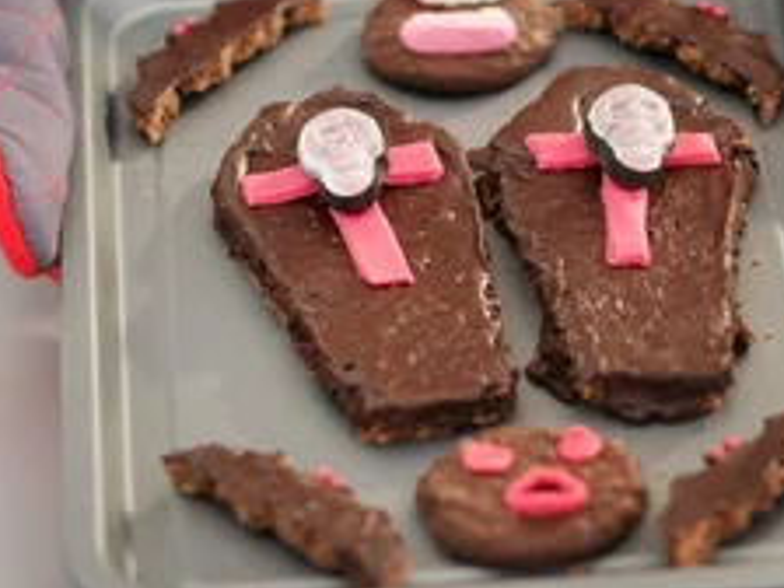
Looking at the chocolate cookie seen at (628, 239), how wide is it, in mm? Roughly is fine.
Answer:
approx. 64 mm
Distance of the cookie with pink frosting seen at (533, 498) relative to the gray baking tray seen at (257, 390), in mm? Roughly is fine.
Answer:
approx. 101 mm
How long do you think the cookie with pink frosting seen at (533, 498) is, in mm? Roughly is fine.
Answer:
approx. 60 mm
